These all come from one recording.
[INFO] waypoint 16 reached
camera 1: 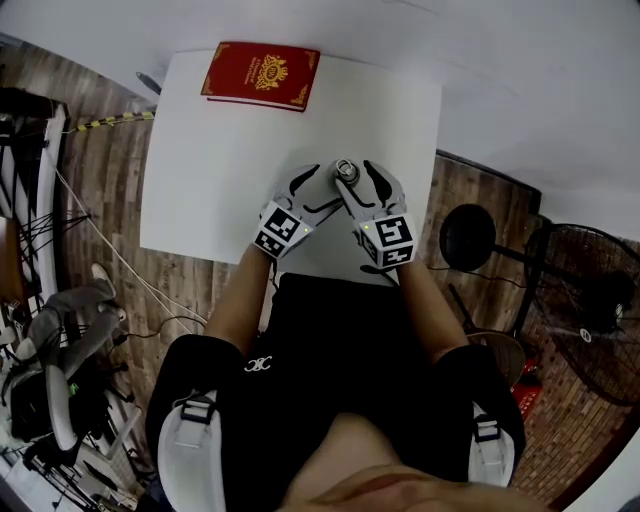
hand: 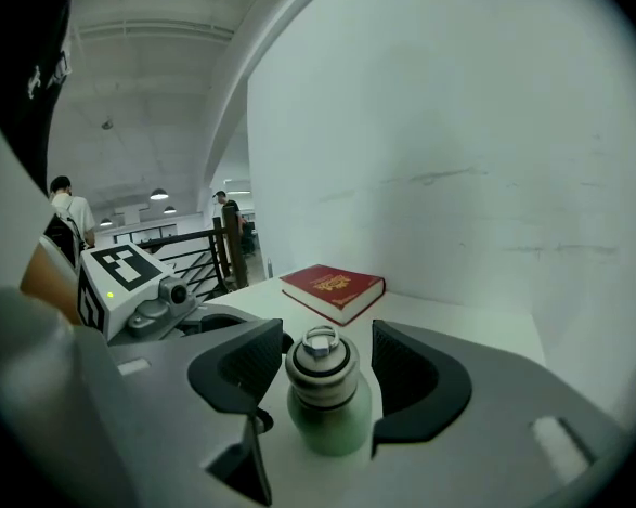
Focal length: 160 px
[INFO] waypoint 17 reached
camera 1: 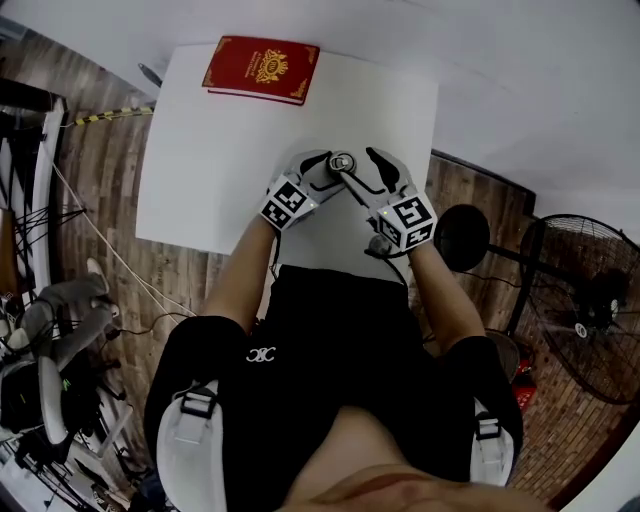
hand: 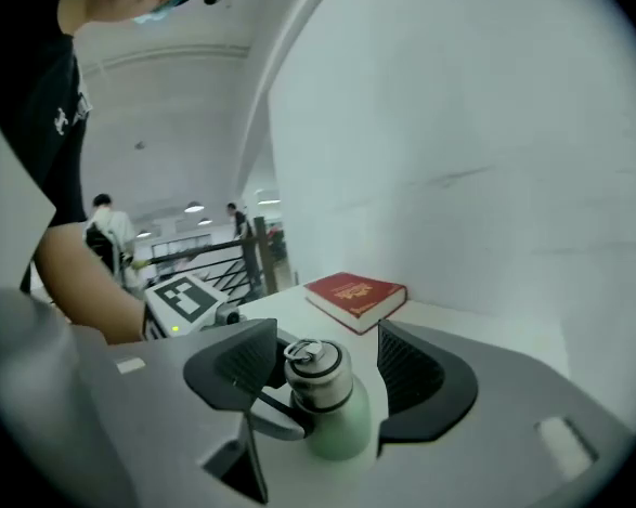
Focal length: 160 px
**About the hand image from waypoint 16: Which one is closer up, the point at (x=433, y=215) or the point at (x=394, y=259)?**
the point at (x=433, y=215)

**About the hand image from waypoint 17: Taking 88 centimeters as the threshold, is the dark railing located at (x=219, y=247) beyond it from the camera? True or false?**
true

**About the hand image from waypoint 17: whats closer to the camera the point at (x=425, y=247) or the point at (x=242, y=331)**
the point at (x=242, y=331)

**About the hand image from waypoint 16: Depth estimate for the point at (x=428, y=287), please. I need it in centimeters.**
34.2 centimeters

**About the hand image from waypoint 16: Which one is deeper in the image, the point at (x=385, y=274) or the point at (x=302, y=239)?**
the point at (x=302, y=239)

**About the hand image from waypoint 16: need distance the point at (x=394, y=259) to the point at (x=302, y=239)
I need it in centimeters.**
39.0 centimeters

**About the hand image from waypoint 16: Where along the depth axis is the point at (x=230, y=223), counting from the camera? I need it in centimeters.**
192.0 centimeters

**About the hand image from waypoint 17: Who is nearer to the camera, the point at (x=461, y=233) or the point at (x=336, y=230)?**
the point at (x=461, y=233)

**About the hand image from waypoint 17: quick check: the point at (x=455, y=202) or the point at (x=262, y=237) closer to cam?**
the point at (x=455, y=202)

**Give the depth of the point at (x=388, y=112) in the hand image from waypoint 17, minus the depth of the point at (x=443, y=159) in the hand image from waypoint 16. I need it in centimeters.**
5.8 centimeters

